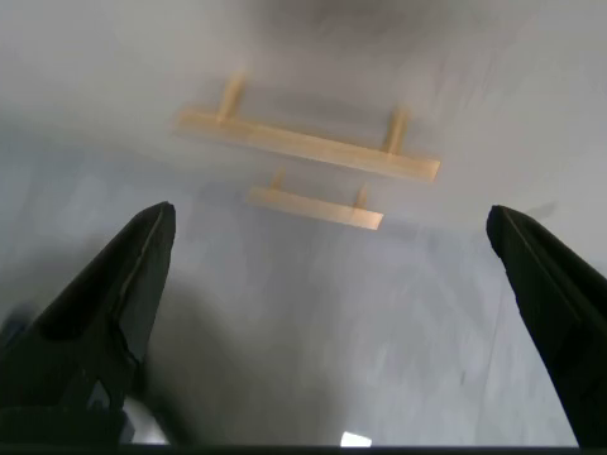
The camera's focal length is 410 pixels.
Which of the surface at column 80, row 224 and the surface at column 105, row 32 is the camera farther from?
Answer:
The more distant is the surface at column 80, row 224.
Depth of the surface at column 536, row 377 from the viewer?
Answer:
It's roughly 0.598 m from the lens.
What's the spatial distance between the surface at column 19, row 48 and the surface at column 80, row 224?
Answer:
I'd say 0.421 m.
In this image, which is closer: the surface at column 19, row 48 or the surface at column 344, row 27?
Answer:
Closer: the surface at column 344, row 27
